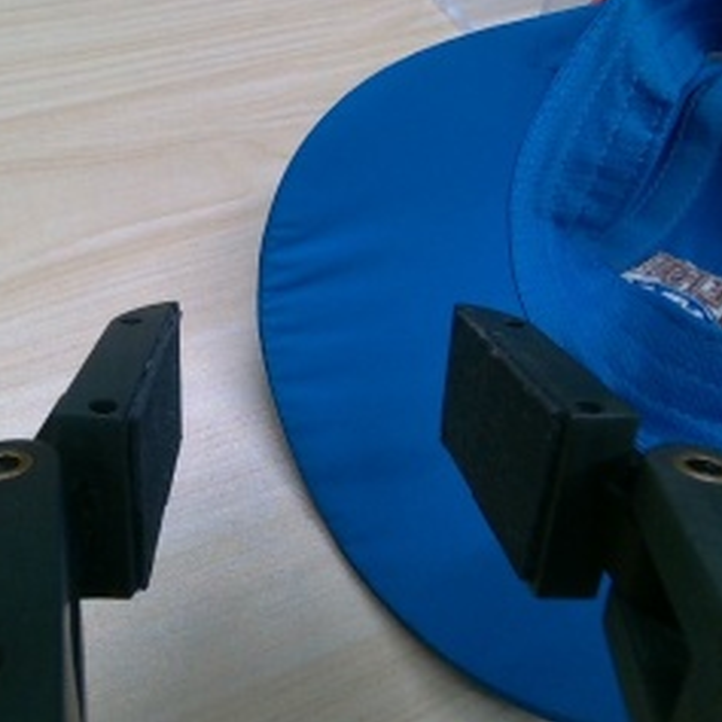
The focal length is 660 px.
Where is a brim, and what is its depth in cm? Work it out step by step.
Location: (385, 245)
Edge pixels: (421, 53), (447, 659)
Size in the image = √((447 - 421)² + (659 - 53)²) = 607 px
Physical size ≈ 13.6 cm
Distance from the camera = focal length × physical size / size in the image = 660 × 13.6 / 607 = 14.8 cm
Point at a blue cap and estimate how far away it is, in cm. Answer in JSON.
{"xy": [622, 169], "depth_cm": 16.8}
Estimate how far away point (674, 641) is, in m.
0.07
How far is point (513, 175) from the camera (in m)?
0.17
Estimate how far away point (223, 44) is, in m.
0.24
